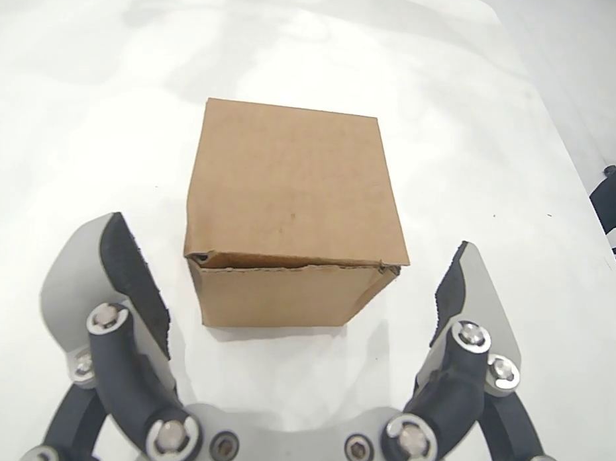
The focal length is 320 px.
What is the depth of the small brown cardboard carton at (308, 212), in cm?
11.0
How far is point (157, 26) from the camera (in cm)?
30.4
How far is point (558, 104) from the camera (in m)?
1.672
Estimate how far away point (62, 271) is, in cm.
8.3
